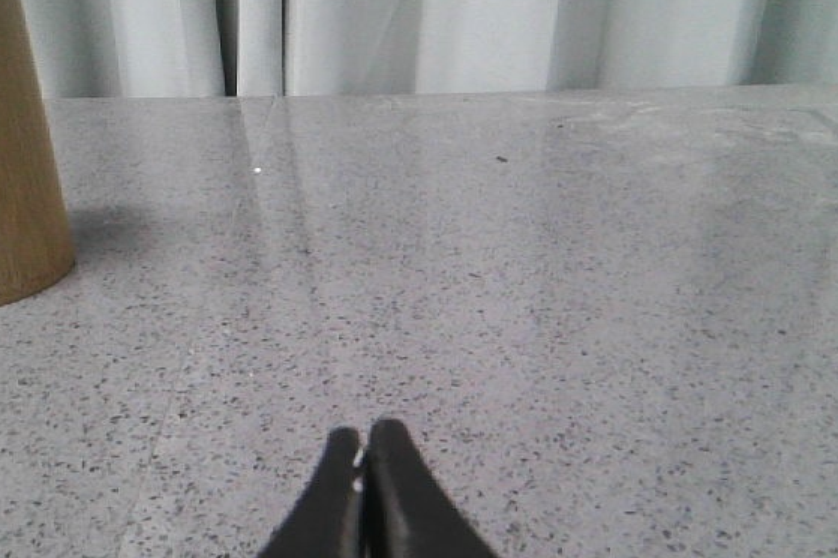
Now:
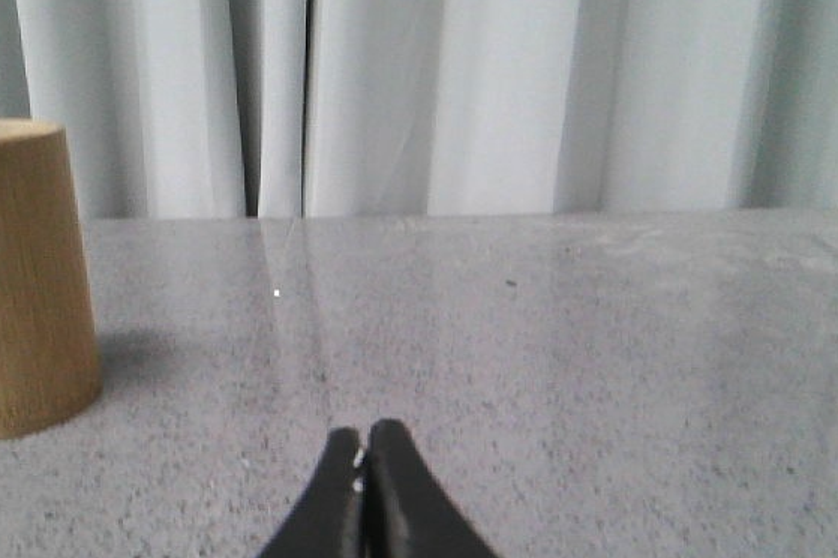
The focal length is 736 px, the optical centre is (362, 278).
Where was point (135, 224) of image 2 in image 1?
[107, 102]
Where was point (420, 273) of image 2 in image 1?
[407, 151]
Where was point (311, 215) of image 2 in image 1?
[292, 93]
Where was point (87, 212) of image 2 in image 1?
[56, 90]
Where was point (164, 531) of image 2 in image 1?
[142, 395]
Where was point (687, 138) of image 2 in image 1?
[689, 9]
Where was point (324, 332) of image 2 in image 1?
[307, 208]
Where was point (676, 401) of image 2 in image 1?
[668, 268]
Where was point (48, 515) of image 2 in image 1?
[22, 381]
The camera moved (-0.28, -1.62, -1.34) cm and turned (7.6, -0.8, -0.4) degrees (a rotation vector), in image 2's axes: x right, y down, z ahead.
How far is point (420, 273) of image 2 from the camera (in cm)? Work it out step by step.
In image 1: (407, 151)
Lens distortion: small
Corrected for the turn = (407, 151) rotated by (-7.6, 0.8, 0.4) degrees = (417, 250)
Parallax in y = 250 - 273 = -23 px
Pixels from centre = 250 - 278 = -28 px
Depth = (focal length × move down - pixels from centre × move ahead) / parallax = (736 × (-1.62) - (-28) × (-1.34)) / (-23) = (-1192.32 - 37.52) / (-23) = -1229.84 / (-23) = 53.5 cm
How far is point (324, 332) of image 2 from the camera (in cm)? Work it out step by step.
In image 1: (307, 208)
Lens distortion: small
Corrected for the turn = (307, 208) rotated by (-7.6, 0.8, 0.4) degrees = (318, 306)
Parallax in y = 306 - 332 = -26 px
Pixels from centre = 306 - 278 = 28 px
Depth = (focal length × move down - pixels from centre × move ahead) / parallax = (736 × (-1.62) - 28 × (-1.34)) / (-26) = (-1192.32 - (-37.52)) / (-26) = -1154.8 / (-26) = 44.4 cm
